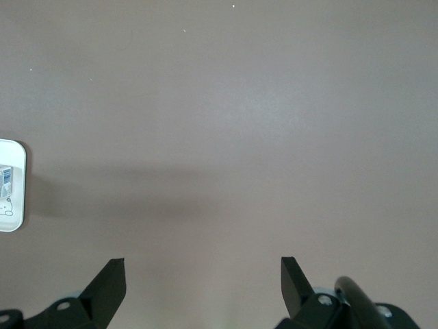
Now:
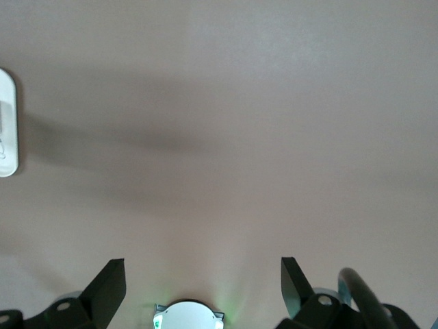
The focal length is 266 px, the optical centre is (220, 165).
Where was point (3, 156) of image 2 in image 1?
[11, 213]
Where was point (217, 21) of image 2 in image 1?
[178, 87]
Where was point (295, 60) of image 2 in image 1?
[243, 107]
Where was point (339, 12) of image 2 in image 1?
[268, 70]
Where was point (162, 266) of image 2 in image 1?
[155, 307]
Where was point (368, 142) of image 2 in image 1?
[318, 165]
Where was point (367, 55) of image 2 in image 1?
[298, 97]
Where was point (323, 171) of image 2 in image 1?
[286, 195]
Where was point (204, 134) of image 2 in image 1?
[179, 175]
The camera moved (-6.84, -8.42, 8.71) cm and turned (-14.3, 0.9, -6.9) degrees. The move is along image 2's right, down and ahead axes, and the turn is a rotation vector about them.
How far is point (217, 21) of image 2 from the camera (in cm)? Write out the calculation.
Match in image 1: (178, 87)
Lens distortion: small
Corrected for the turn = (178, 87) rotated by (14.3, -0.9, 6.9) degrees = (184, 2)
Shift in x = 184 - 217 = -33 px
Pixels from centre = 184 - 220 = -36 px
Depth = (focal length × move right - pixels from centre × move ahead) / shift = (266 × (-6.84) - (-36) × 8.71) / (-33) = (-1819.44 - (-313.56)) / (-33) = -1505.88 / (-33) = 45.6 cm
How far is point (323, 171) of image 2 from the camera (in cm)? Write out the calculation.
Match in image 1: (286, 195)
Lens distortion: small
Corrected for the turn = (286, 195) rotated by (14.3, -0.9, 6.9) degrees = (281, 136)
Shift in x = 281 - 323 = -42 px
Pixels from centre = 281 - 220 = 61 px
Depth = (focal length × move right - pixels from centre × move ahead) / shift = (266 × (-6.84) - 61 × 8.71) / (-42) = (-1819.44 - 531.31) / (-42) = -2350.75 / (-42) = 56.0 cm
